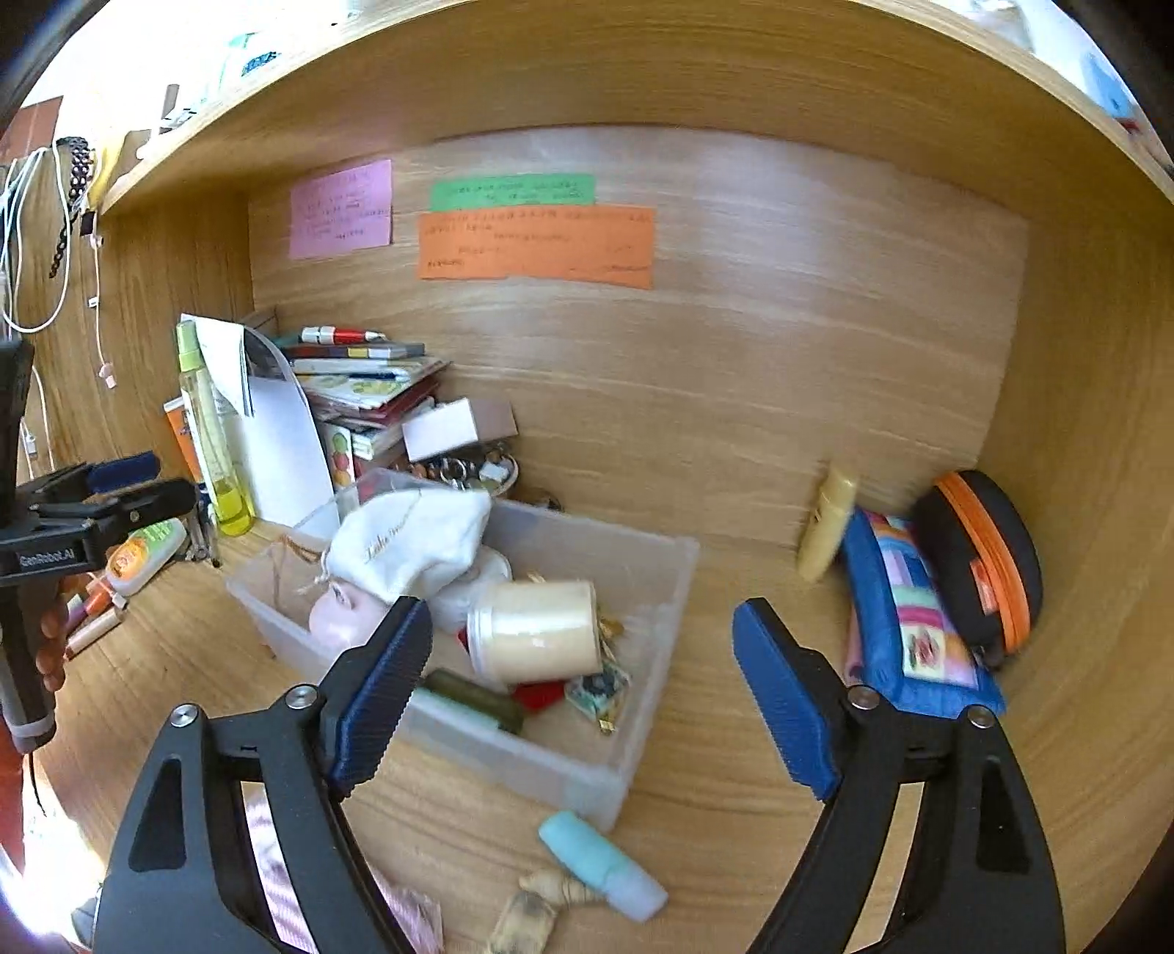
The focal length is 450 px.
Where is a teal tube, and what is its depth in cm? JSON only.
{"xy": [602, 865], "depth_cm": 15.5}
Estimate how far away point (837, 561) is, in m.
0.365
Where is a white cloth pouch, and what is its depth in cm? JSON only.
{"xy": [412, 543], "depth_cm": 27.4}
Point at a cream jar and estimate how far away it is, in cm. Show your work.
Location: (535, 627)
Edges: (466, 640), (598, 623)
Apparent size = √((598 - 466)² + (640 - 623)²) = 133 px
Physical size ≈ 6.8 cm
Depth = focal length · physical size / apparent size = 450 · 6.8 / 133 = 23.0 cm
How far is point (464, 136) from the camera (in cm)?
27.8
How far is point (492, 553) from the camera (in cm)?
31.8
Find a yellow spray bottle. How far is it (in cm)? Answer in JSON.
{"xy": [209, 434], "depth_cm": 31.1}
